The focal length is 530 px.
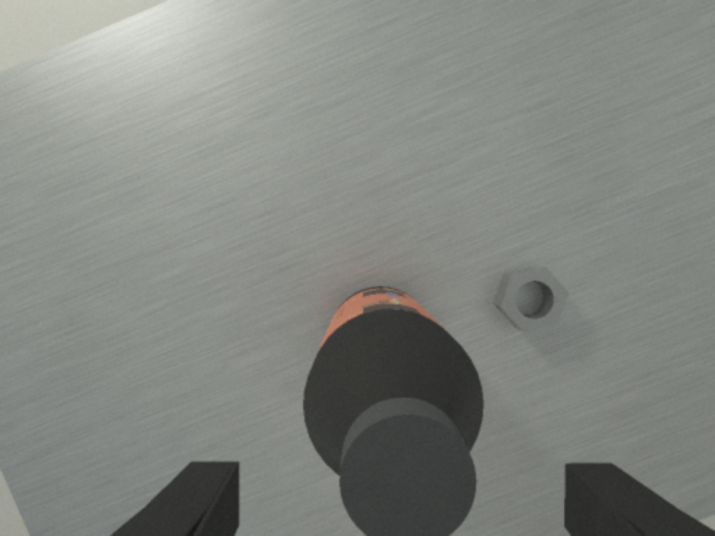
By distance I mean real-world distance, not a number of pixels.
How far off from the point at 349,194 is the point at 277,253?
0.053m

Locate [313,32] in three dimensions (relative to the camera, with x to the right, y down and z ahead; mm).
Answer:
(-25, -131, 294)

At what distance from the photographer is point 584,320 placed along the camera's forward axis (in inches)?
11.75

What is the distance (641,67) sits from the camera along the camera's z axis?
0.293 metres

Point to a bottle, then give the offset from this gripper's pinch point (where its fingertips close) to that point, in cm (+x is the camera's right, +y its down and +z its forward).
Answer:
(395,437), offset (-0.1, -1.0, 0.6)

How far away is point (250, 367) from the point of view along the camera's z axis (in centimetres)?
30.2

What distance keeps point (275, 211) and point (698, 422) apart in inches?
10.59

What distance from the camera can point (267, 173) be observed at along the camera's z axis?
0.976 ft

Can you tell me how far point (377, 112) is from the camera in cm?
29.5

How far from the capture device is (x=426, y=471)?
11.5cm

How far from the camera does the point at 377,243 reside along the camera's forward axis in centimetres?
29.8

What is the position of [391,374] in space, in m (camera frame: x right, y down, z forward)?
(0.009, 0.029, 0.143)

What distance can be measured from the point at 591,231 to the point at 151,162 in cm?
25.1

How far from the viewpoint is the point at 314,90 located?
29.5cm

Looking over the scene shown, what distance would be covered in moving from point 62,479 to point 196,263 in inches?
5.85
